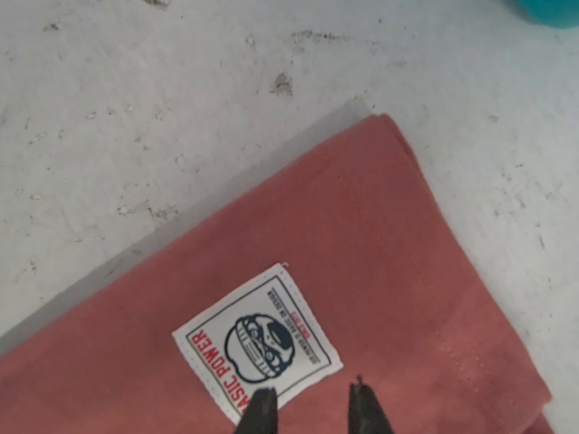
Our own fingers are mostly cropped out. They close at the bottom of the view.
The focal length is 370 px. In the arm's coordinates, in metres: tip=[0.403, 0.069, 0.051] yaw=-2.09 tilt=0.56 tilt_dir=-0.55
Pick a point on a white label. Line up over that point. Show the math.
White label: pixel (256, 343)
Going straight down, the gripper lands at: (310, 363)
Offset right in the picture ~ -0.019 m
Offset up in the picture ~ 0.007 m
Picture right, in the arm's axes = (cos(yaw), sin(yaw)) = (cos(-2.09), sin(-2.09)) = (-0.496, -0.868)
Picture up, in the arm's axes = (-sin(yaw), cos(yaw)) = (0.868, -0.496)
Move = offset right * picture right + offset up * picture up = -0.019 * (-0.496, -0.868) + 0.007 * (0.868, -0.496) = (0.015, 0.013) m
Target = tip + move = (0.403, 0.069) + (0.015, 0.013) = (0.418, 0.082) m
Length of the move = sqrt(0.015**2 + 0.013**2) = 0.01985 m
Lined up to begin with (within 0.02 m)? 0.01985 < 0.02, so yes
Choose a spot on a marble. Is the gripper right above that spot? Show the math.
Marble: pixel (73, 50)
Going straight down, the gripper lands at: (310, 363)
Offset right in the picture ~ -0.087 m
Offset up in the picture ~ 0.104 m
Picture right, in the arm's axes = (cos(yaw), sin(yaw)) = (cos(-2.09), sin(-2.09)) = (-0.496, -0.868)
Picture up, in the arm's axes = (-sin(yaw), cos(yaw)) = (0.868, -0.496)
Move = offset right * picture right + offset up * picture up = -0.087 * (-0.496, -0.868) + 0.104 * (0.868, -0.496) = (0.133, 0.024) m
Target = tip + move = (0.403, 0.069) + (0.133, 0.024) = (0.536, 0.093) m
Length of the move = sqrt(0.133**2 + 0.024**2) = 0.135 m
Lined up (within 0.02 m)? 0.135 >= 0.02, so no
